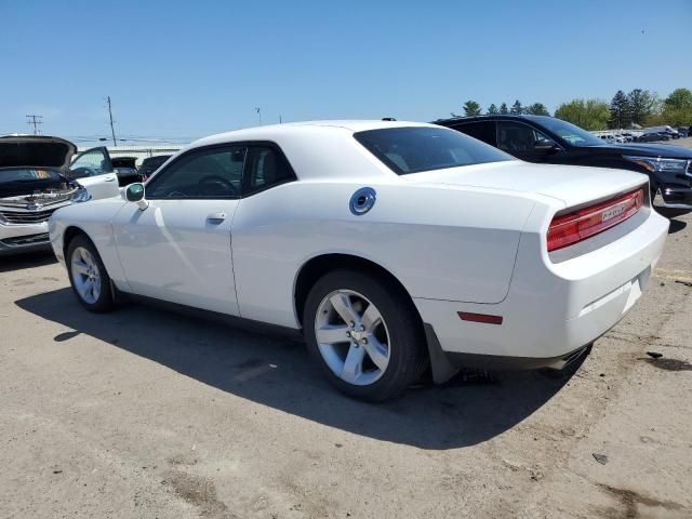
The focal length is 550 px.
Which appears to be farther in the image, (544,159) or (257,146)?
(544,159)

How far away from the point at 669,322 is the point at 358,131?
2.72m

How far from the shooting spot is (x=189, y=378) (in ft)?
11.9

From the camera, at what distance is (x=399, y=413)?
3.01m

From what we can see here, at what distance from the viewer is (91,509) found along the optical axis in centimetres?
235

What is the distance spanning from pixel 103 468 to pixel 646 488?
7.95 ft

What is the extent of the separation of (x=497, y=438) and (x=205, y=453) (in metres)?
1.44

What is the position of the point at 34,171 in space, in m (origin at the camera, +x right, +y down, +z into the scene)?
(-4.81, -1.36, 8.54)

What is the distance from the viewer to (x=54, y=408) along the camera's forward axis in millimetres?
3307

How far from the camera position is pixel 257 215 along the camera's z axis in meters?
3.37

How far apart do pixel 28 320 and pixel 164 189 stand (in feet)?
7.00

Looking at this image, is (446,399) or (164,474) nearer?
(164,474)

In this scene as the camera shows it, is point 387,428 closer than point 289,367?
Yes

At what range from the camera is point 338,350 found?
3.27m

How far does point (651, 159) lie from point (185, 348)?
603 centimetres

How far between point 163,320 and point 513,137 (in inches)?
212

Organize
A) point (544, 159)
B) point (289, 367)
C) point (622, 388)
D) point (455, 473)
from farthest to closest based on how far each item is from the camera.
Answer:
point (544, 159) → point (289, 367) → point (622, 388) → point (455, 473)

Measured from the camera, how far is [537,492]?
229 centimetres

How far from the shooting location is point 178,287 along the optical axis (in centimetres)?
400

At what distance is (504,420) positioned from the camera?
2895 millimetres

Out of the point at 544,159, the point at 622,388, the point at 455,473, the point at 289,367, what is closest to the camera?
the point at 455,473

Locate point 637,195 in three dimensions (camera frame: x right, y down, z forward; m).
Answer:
(1.72, -0.38, 3.27)

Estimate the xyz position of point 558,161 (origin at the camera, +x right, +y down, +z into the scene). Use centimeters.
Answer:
(280, -129, 729)
